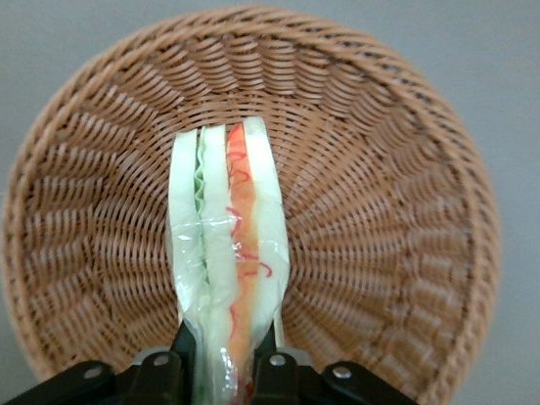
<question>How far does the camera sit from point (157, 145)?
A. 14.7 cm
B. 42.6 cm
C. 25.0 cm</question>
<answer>C</answer>
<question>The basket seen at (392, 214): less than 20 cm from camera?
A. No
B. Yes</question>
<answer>A</answer>
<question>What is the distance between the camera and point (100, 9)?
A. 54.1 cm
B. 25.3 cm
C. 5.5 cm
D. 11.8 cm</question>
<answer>B</answer>
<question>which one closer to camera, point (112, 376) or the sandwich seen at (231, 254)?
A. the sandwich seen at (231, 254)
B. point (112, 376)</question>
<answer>B</answer>
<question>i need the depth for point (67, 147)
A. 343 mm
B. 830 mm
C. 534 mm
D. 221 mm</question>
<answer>D</answer>
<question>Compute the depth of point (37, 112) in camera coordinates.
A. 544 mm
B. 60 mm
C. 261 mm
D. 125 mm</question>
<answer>C</answer>
